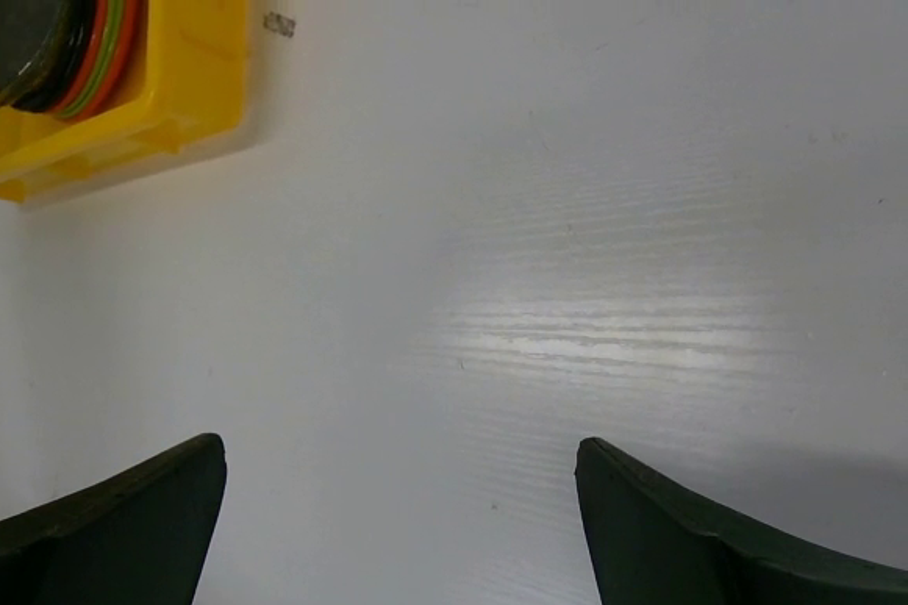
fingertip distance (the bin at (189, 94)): 27.1 cm
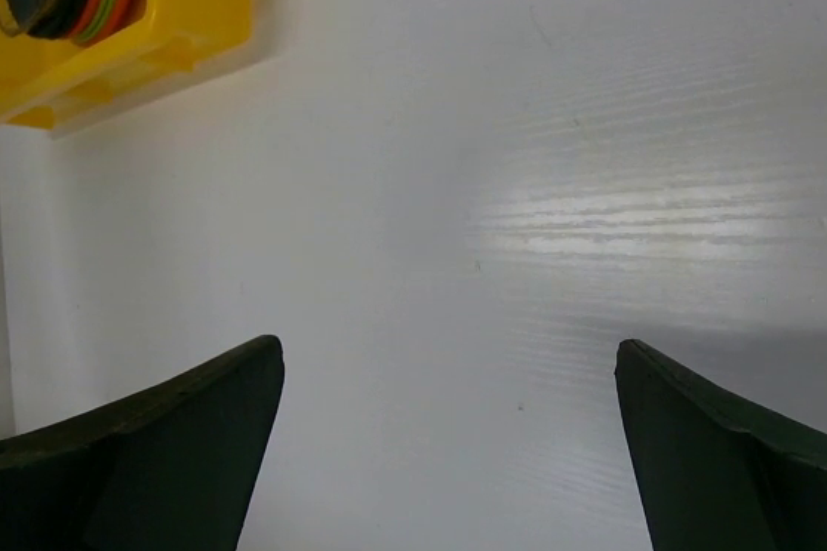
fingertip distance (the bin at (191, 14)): 26.5 cm
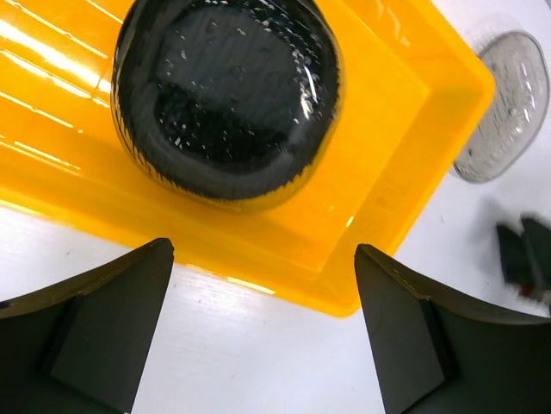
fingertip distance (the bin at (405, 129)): 24.9 cm
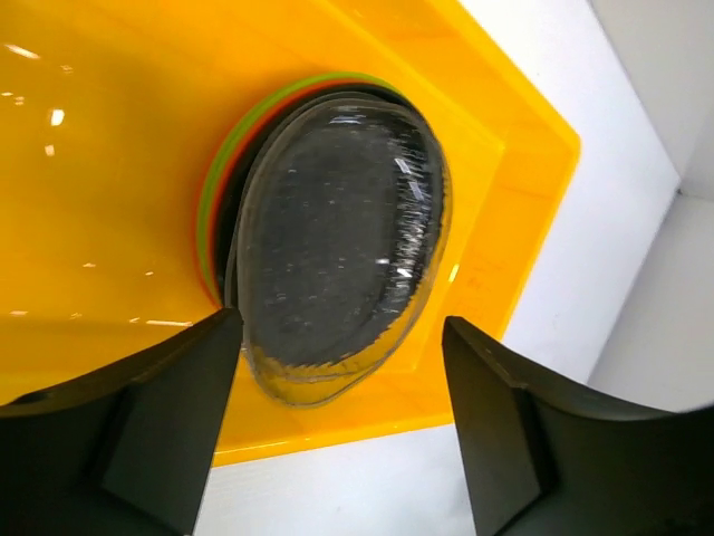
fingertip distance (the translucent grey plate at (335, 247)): 8.3 cm
